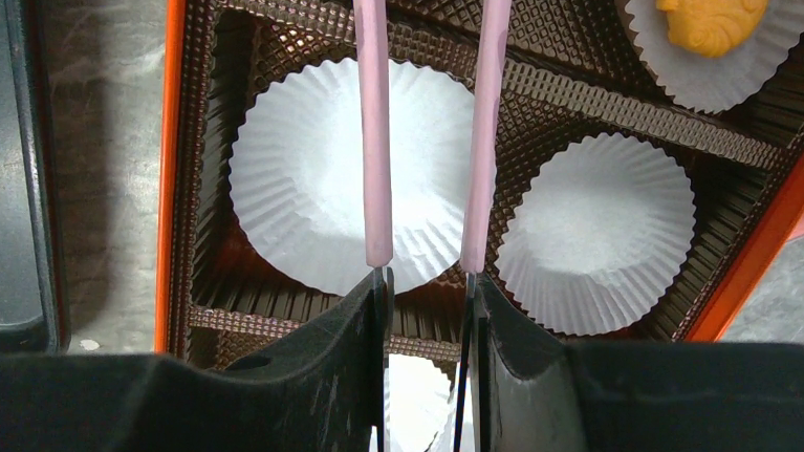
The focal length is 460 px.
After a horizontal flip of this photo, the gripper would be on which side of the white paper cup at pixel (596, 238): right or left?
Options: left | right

right

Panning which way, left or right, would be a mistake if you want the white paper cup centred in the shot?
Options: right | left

left

